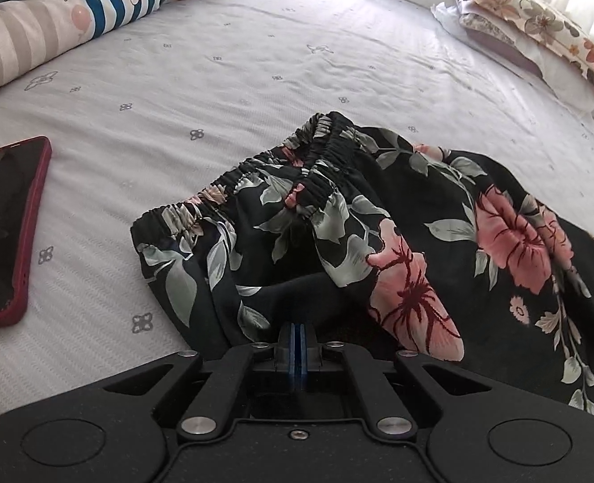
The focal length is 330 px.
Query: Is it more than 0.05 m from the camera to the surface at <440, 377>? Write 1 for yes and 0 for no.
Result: 1
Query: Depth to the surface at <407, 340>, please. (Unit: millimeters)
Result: The depth is 150 mm.
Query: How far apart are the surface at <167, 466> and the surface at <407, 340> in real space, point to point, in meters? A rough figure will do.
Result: About 0.13 m, straight-line.
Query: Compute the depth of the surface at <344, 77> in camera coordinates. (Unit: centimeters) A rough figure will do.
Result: The surface at <344, 77> sits about 40 cm away.
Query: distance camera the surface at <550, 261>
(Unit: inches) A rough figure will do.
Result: The camera is 9 in from the surface at <550, 261>.
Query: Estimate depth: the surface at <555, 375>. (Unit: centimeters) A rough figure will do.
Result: The surface at <555, 375> sits about 19 cm away.
